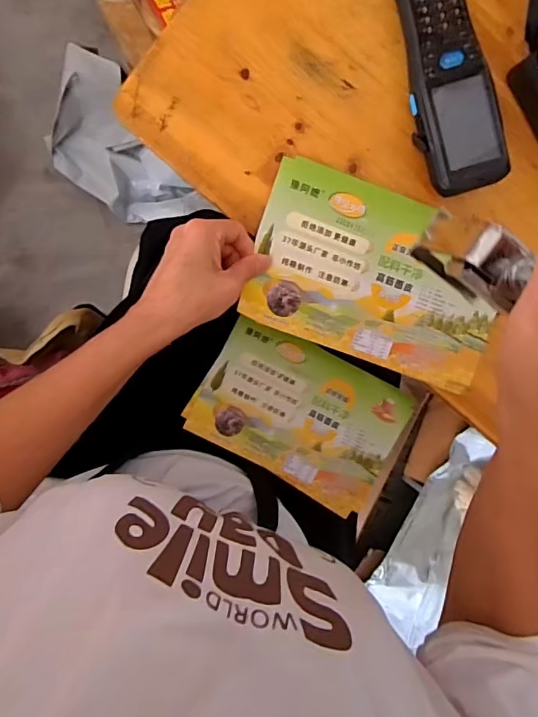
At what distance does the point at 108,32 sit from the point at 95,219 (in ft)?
1.003

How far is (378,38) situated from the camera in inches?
16.30

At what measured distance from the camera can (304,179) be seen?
1.366 ft

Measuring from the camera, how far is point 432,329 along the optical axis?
448 mm

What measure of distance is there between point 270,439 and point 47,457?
0.741 ft

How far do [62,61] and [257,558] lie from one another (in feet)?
2.927

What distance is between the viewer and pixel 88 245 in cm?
90.0

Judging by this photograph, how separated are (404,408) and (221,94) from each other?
1.169ft

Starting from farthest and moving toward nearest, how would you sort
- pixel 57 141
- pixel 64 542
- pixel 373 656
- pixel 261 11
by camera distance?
pixel 57 141, pixel 261 11, pixel 373 656, pixel 64 542

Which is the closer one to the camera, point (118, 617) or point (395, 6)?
point (118, 617)

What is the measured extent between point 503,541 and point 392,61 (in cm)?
38.9

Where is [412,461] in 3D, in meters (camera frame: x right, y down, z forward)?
(0.234, 0.167, 0.799)

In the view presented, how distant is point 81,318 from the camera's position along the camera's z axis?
465mm

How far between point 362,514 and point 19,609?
654 mm

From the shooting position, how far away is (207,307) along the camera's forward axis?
377mm

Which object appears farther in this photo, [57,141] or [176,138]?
[57,141]

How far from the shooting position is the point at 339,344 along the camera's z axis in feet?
1.448

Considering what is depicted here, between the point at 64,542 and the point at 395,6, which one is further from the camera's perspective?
the point at 395,6

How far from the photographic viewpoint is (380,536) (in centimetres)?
93.6

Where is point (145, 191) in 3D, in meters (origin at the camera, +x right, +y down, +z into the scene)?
(-0.216, -0.291, 0.859)

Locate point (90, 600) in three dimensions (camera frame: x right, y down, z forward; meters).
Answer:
(-0.082, 0.111, 0.224)

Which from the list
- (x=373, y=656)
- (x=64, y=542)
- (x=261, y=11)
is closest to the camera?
(x=64, y=542)

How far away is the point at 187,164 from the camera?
1.367 feet
